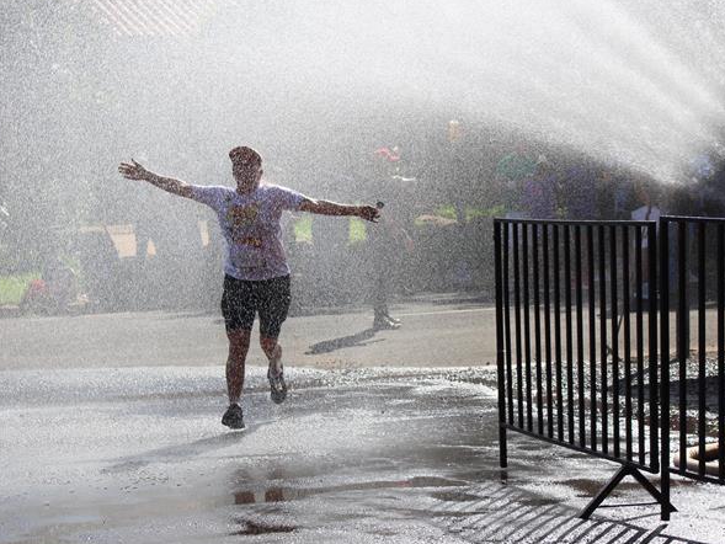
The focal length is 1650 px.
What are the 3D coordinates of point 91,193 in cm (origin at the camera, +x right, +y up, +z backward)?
(-396, 114, -2428)

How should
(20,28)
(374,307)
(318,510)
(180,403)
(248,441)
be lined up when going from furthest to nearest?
(20,28) > (374,307) > (180,403) > (248,441) > (318,510)

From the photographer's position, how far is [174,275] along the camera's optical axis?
2249cm

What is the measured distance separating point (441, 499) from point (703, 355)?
1443 mm

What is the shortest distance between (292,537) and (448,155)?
859 inches

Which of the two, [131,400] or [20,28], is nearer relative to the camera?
[131,400]

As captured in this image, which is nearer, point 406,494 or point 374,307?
point 406,494

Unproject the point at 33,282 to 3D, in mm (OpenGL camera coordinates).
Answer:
(-4085, -131, -20628)

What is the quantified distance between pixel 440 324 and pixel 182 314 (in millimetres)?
3769

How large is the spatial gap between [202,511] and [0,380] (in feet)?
19.9

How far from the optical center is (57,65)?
2446 centimetres

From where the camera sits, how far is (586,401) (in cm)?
1110

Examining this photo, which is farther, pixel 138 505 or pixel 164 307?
pixel 164 307

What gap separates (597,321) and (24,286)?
967cm

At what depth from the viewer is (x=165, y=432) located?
10.4 metres

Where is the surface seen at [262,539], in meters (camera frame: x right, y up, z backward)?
(-0.42, -1.14, -7.00)

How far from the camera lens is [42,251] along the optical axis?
21258 millimetres

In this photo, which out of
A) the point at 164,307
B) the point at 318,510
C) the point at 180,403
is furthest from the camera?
the point at 164,307

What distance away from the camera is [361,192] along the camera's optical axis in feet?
65.9

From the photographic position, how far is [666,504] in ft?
23.6

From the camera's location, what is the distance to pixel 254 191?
10.4 meters

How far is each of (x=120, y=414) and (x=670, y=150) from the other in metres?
6.96

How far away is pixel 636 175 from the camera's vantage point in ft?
56.1
